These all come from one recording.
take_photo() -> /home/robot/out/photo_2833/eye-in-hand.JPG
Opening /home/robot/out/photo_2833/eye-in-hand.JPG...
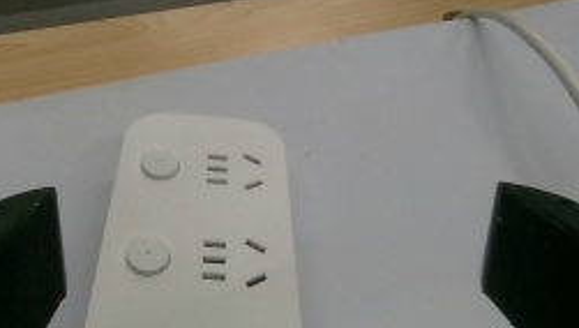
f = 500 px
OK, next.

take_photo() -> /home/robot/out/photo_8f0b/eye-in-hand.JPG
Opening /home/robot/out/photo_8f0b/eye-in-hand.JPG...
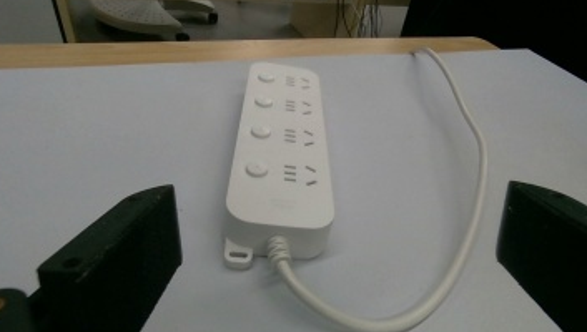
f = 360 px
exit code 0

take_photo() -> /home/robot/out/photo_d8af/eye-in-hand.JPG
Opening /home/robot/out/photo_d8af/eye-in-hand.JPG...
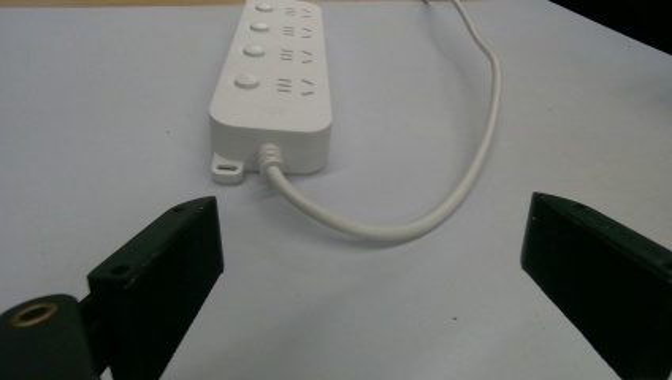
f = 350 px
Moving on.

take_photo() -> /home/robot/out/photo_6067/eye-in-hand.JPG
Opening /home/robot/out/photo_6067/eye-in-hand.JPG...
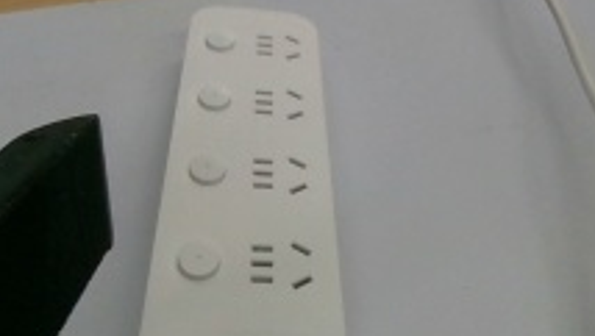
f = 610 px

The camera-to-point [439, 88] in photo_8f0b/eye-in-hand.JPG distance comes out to 46 cm.
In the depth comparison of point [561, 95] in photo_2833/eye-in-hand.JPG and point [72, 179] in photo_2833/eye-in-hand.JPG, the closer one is point [72, 179] in photo_2833/eye-in-hand.JPG.
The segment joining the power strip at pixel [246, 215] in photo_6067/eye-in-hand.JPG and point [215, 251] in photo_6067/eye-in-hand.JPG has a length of 2 cm.
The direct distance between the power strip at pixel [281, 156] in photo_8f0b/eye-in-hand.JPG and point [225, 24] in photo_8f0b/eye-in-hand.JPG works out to 203 cm.
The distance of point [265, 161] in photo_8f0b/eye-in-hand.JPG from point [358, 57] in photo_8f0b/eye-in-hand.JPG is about 30 cm.
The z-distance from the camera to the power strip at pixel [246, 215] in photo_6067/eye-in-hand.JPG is 23 cm.
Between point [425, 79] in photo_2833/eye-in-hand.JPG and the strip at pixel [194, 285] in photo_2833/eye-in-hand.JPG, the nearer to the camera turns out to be the strip at pixel [194, 285] in photo_2833/eye-in-hand.JPG.
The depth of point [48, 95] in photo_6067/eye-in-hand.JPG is 30 cm.
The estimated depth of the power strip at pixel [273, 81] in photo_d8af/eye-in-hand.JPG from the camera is 21 cm.
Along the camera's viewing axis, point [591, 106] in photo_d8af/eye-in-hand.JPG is 33 cm out.
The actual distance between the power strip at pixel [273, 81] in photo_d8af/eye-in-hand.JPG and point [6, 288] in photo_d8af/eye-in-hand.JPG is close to 16 cm.
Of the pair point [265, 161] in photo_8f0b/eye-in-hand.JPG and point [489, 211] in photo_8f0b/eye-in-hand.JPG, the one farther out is point [489, 211] in photo_8f0b/eye-in-hand.JPG.
